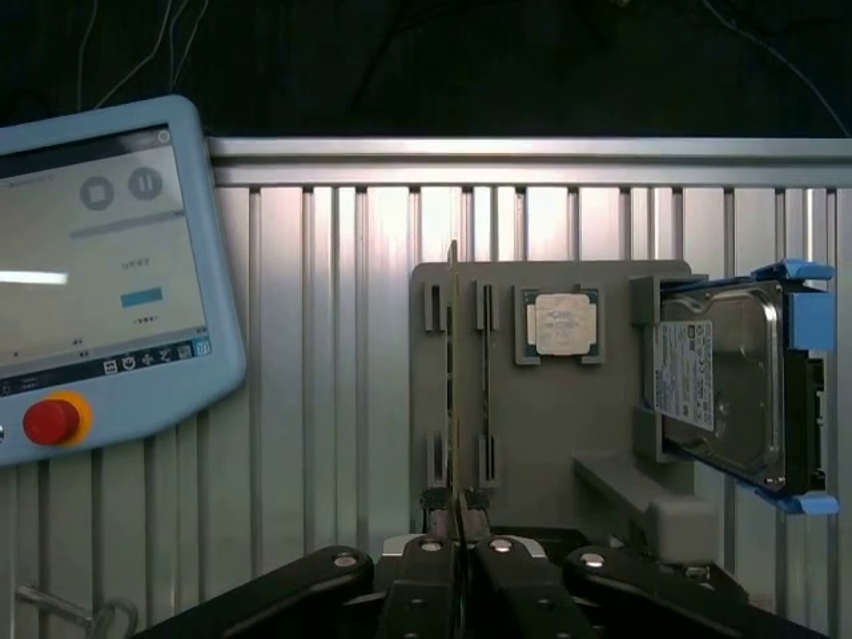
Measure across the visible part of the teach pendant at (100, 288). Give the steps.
Real size ≈ 22.6 cm
Edges: (70, 116), (128, 440)
Apparent size = √((128 − 70)² + (440 − 116)²) = 329 px
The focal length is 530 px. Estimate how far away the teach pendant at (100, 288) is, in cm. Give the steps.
Depth = focal length × real size / apparent size = 530 × 22.6 / 329 = 36.4 cm
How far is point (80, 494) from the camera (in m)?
0.387
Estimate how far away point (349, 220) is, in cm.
39.3
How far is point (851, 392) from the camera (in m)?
0.396
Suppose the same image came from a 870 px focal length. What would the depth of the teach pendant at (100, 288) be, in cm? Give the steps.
Depth = focal length × real size / apparent size = 870 × 22.6 / 329 = 59.8 cm
